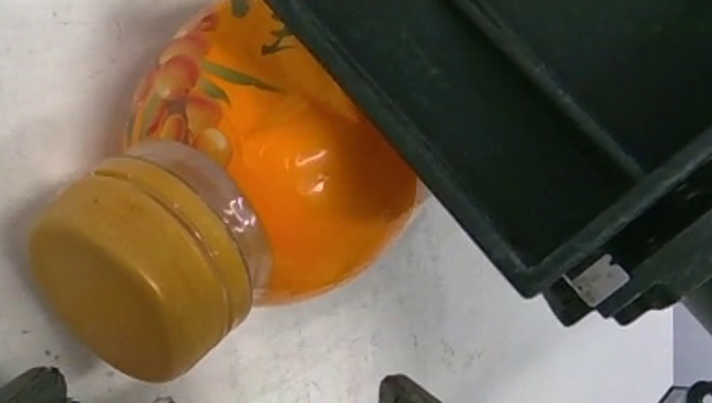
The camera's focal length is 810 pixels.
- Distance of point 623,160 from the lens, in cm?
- 12.9 cm.
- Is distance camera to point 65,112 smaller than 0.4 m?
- Yep.
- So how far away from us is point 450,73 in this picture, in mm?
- 141 mm.
